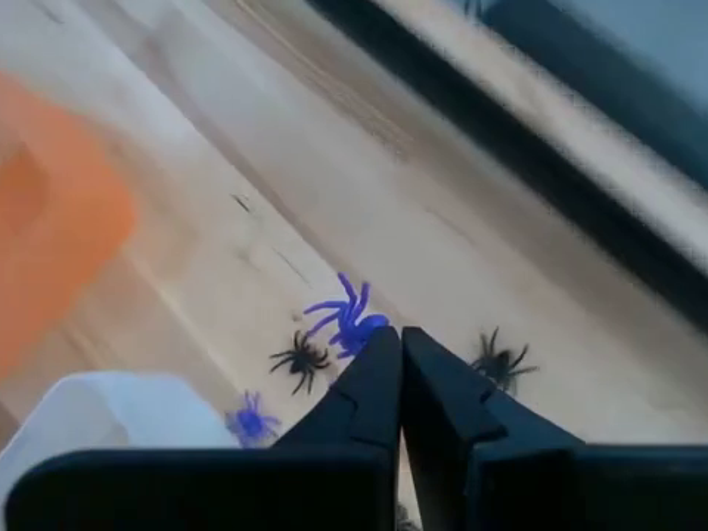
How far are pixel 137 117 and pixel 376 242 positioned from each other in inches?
6.81

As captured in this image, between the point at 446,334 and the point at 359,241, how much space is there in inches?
2.55

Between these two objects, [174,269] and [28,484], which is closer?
[28,484]

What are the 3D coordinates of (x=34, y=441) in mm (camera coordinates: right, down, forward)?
(-157, 87, 234)

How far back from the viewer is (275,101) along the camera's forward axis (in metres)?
0.269

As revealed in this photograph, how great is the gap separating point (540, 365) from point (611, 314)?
0.039 metres

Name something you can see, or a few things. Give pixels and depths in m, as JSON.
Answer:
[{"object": "purple spider", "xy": [348, 316], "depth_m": 0.250}]

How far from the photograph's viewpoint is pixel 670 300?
0.677ft

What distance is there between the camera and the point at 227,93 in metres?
0.278

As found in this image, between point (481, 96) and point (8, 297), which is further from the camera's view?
point (8, 297)

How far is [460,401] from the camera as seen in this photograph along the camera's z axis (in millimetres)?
69

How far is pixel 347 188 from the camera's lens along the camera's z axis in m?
0.254

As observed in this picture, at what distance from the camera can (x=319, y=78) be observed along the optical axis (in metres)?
0.262

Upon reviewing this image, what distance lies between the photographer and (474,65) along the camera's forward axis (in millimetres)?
224

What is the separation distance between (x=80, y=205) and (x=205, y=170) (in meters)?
0.068

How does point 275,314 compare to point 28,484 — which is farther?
point 275,314

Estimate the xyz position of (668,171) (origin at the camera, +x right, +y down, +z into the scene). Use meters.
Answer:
(0.139, -0.041, 0.209)

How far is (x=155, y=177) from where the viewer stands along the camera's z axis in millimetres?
290
